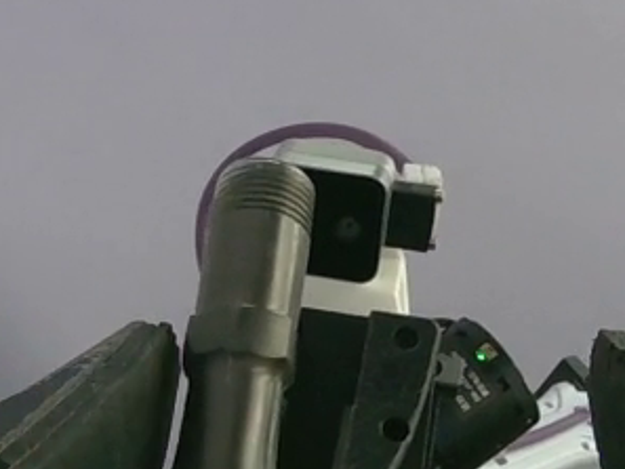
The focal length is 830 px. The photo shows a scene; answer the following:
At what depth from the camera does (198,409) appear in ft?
0.426

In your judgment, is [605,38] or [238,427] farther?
[605,38]

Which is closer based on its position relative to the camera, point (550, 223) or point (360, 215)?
point (360, 215)

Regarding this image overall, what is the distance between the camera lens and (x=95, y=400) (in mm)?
112

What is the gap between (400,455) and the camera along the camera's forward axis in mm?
219

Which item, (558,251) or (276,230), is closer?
(276,230)

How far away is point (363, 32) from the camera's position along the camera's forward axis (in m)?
0.772

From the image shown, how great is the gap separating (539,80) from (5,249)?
1.731 feet

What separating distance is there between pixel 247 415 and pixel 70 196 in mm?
706

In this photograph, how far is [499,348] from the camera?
33.5cm

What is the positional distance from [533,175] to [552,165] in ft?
0.069

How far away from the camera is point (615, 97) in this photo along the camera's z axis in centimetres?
76.7

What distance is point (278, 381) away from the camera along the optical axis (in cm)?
13.6

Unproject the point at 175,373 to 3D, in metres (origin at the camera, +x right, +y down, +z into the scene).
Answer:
(-0.024, 0.025, 0.152)

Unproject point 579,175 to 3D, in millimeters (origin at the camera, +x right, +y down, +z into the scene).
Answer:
(258, -57, 776)

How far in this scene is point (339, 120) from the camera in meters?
0.781

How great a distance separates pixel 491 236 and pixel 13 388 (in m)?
0.479
